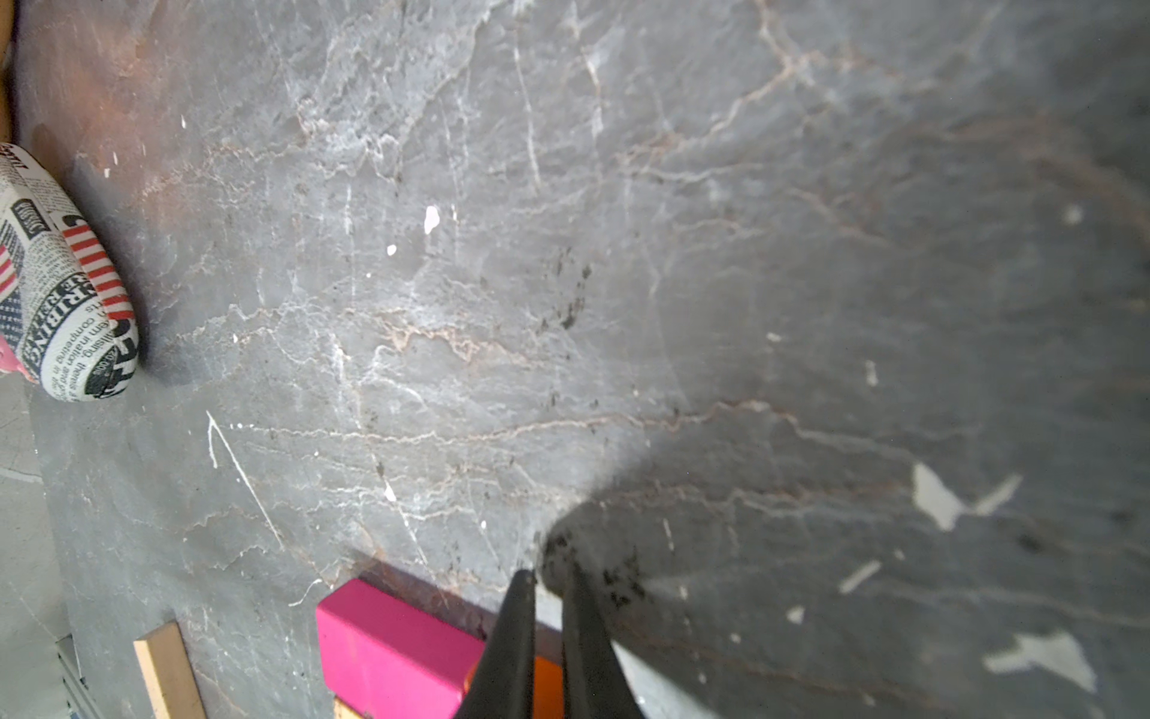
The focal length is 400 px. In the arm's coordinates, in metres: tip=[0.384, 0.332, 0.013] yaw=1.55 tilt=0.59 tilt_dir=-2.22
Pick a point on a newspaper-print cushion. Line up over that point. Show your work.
Newspaper-print cushion: pixel (78, 340)
Where the gripper would land: (562, 583)
Gap right in the picture ≈ -0.229 m
Gap up in the picture ≈ 0.047 m
Picture right, in the arm's axes = (cos(yaw), sin(yaw)) = (cos(1.55), sin(1.55)) = (0.021, 1.000)
Picture up, in the arm's axes = (-sin(yaw), cos(yaw)) = (-1.000, 0.021)
Move = gap right * picture right + gap up * picture up = -0.229 * (0.021, 1.000) + 0.047 * (-1.000, 0.021) = (-0.052, -0.228) m
Target = tip + move = (0.384, 0.332) + (-0.052, -0.228) = (0.332, 0.104) m
Distance to move = sqrt((-0.052)^2 + (-0.228)^2) = 0.234 m
Already lined up (within 0.02 m)? 0.234 >= 0.02, so no
